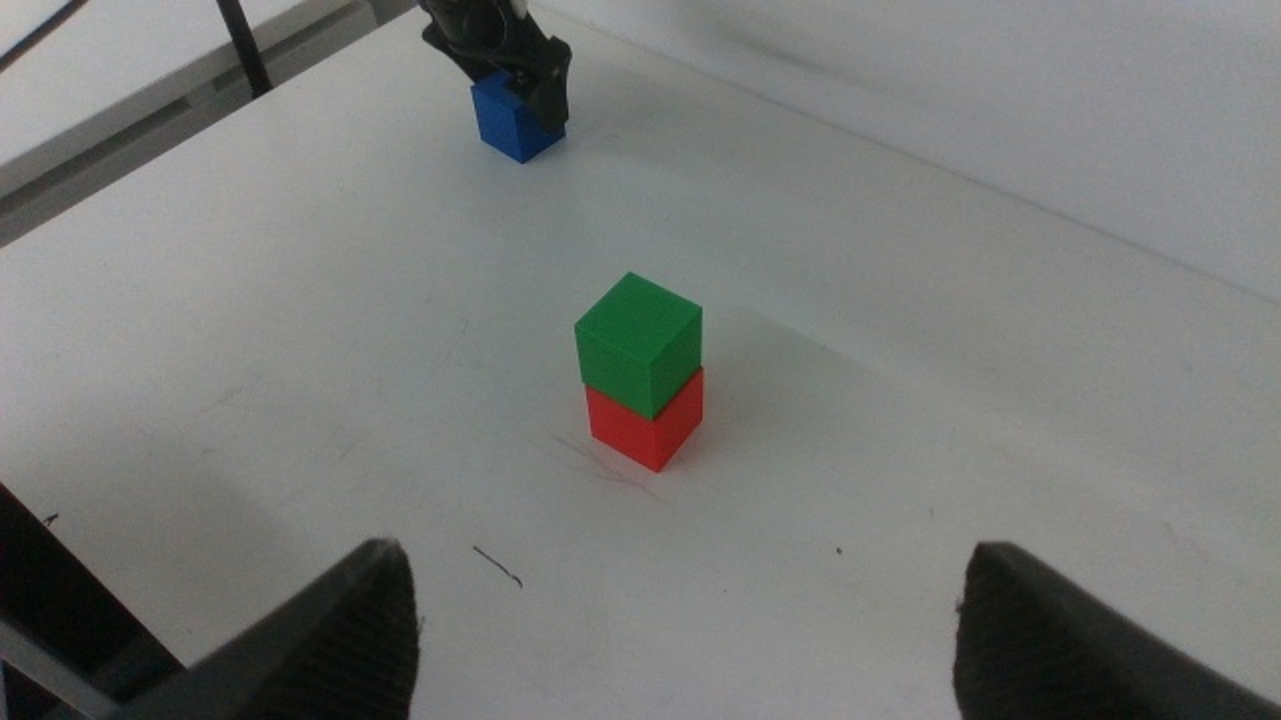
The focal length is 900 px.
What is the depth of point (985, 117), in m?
0.672
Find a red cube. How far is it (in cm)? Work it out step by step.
Location: (645, 423)
Edges: (591, 434), (704, 416)
Apparent span = √((704 - 591)² + (434 - 416)²) = 114 px
Real span ≈ 7.0 cm
Distance from the camera = focal length · real span / apparent span = 900 · 7.0 / 114 = 55.3 cm
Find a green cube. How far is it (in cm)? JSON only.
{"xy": [639, 343], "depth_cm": 47.3}
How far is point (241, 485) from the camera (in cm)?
54.6
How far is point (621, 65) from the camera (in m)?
0.841
